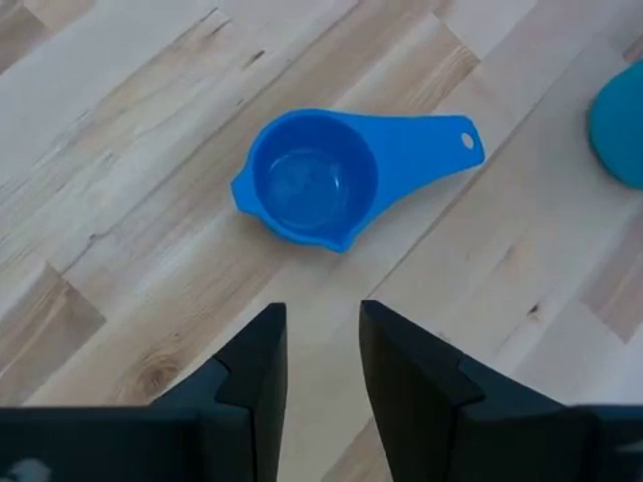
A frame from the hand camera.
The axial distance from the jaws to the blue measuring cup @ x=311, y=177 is 0.134 m.
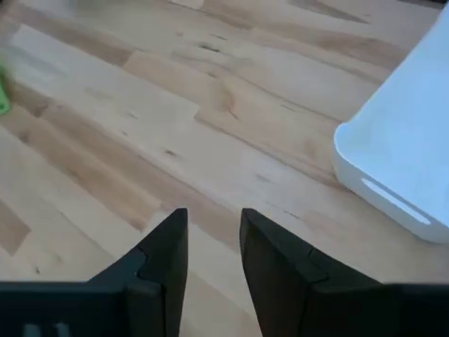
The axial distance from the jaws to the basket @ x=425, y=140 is 0.196 m.
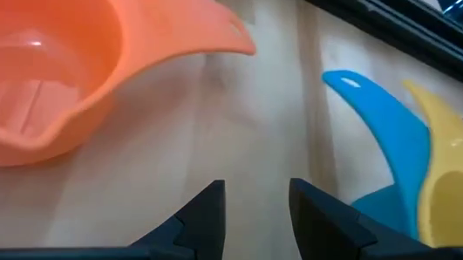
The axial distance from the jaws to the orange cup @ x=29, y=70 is 0.018 m.
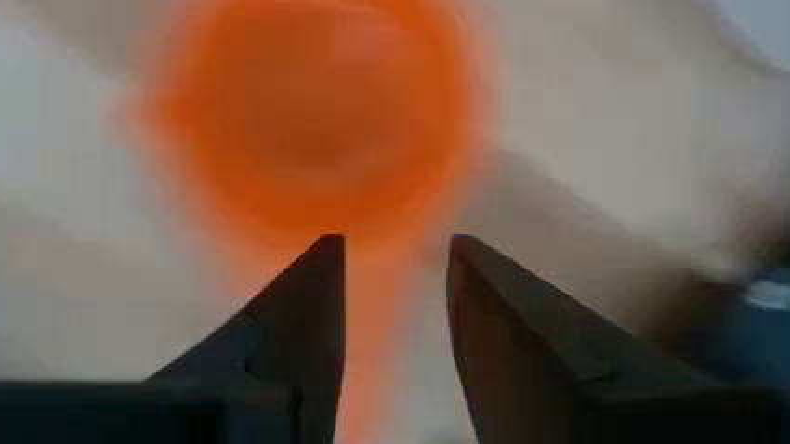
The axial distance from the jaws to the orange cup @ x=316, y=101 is 0.071 m.
